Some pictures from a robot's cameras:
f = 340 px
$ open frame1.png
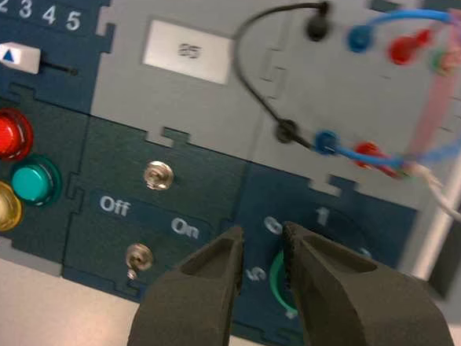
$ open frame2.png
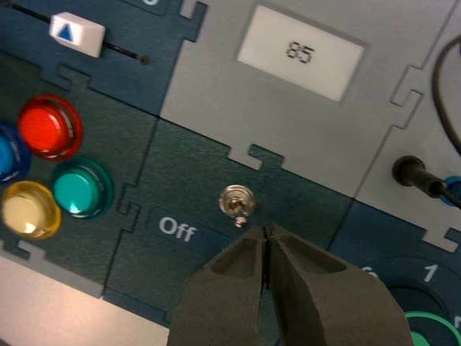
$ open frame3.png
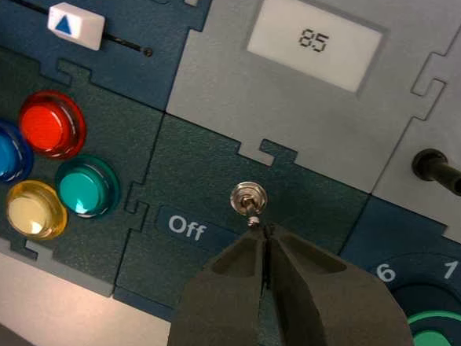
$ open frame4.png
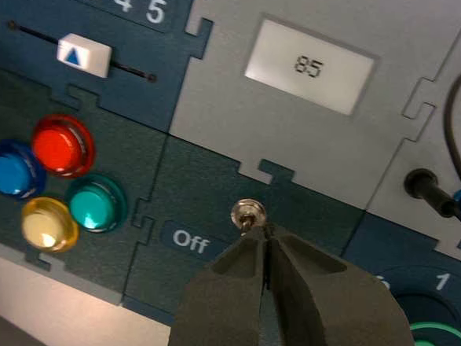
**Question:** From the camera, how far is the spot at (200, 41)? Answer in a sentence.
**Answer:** It's roughly 14.6cm from the lens.

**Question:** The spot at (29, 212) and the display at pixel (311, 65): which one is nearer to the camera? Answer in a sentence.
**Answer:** The display at pixel (311, 65) is closer to the camera.

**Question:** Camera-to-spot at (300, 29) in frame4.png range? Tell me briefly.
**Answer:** Maybe 13.7cm.

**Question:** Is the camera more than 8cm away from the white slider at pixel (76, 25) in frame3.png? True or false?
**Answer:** True.

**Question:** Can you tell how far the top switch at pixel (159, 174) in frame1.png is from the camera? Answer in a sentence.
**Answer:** Its depth is about 20.0cm.

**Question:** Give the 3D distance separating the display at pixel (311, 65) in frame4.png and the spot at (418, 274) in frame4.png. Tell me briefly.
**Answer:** approx 11.2cm

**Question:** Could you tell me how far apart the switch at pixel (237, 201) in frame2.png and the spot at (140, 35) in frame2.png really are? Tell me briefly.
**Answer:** Roughly 8.8cm.

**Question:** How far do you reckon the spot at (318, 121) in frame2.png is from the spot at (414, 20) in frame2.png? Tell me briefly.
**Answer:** Roughly 5.5cm.

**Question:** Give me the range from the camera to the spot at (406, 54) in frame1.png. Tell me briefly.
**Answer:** Somewhere near 16.6cm.

